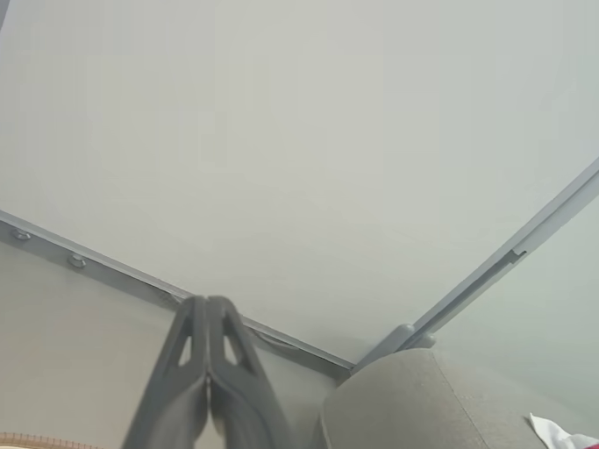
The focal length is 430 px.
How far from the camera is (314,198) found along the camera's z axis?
0.805 metres

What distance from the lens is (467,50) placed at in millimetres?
731

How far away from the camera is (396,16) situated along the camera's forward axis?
68.2cm

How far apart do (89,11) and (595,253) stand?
1.052 m

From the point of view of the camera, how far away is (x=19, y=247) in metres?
0.750

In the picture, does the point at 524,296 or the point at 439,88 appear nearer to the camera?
the point at 439,88

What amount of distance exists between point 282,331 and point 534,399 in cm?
47.6

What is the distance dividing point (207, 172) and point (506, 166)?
1.745ft

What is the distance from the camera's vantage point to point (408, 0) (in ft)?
2.210

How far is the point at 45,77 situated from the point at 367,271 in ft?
2.232

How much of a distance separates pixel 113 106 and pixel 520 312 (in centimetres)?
97.0

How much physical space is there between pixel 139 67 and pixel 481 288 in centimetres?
82.0

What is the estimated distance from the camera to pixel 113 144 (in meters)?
0.674

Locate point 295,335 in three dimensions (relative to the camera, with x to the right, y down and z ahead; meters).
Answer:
(-0.009, 0.254, 0.979)

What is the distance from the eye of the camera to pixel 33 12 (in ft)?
1.842

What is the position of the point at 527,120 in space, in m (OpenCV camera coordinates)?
(0.375, -0.170, 0.816)

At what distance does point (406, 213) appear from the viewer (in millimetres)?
864

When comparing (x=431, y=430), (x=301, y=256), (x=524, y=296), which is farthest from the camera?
(x=524, y=296)

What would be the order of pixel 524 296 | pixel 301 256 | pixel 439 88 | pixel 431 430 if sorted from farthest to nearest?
pixel 524 296 > pixel 301 256 > pixel 439 88 > pixel 431 430

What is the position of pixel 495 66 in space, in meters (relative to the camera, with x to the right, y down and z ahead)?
(0.297, -0.241, 0.755)

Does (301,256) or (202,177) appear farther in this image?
(301,256)

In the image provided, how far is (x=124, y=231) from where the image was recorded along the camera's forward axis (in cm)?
75.5
